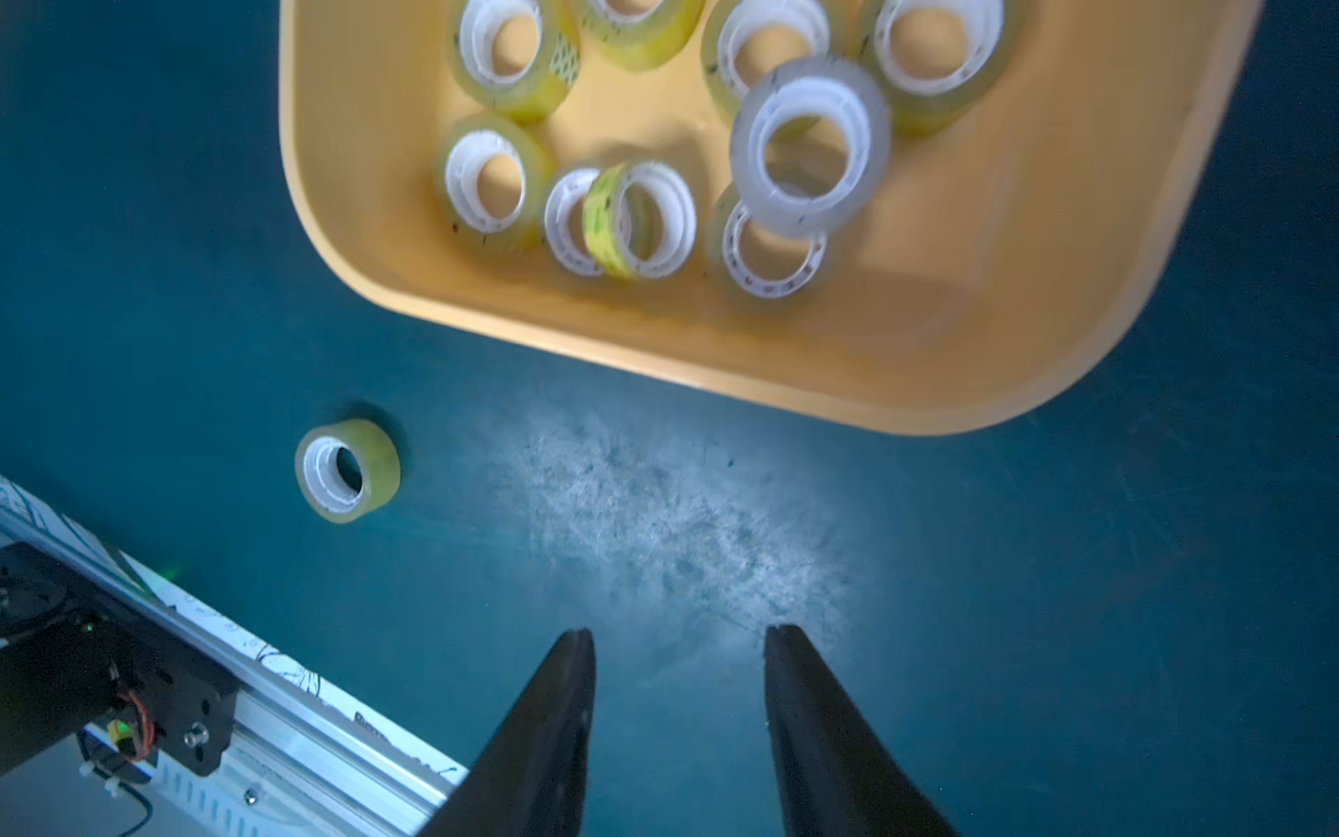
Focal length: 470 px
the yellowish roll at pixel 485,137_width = 47 mm.
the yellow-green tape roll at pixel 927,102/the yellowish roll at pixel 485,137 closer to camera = The yellow-green tape roll.
